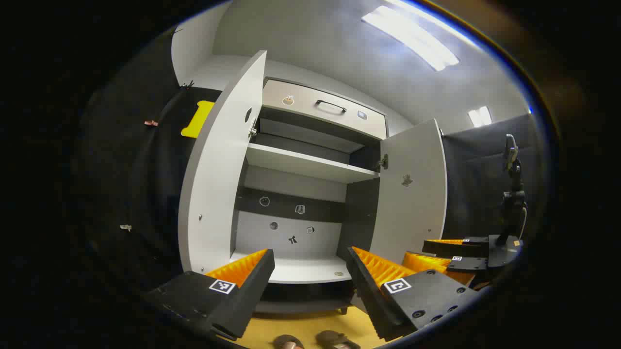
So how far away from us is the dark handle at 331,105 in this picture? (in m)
0.511 m from the camera.

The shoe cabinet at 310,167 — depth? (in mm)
I'd estimate 548 mm.

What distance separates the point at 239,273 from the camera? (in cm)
Estimated at 9.1 cm.

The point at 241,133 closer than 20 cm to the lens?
nope

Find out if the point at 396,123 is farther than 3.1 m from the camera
nope

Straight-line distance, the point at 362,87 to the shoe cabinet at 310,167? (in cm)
Roughly 201.8 cm.

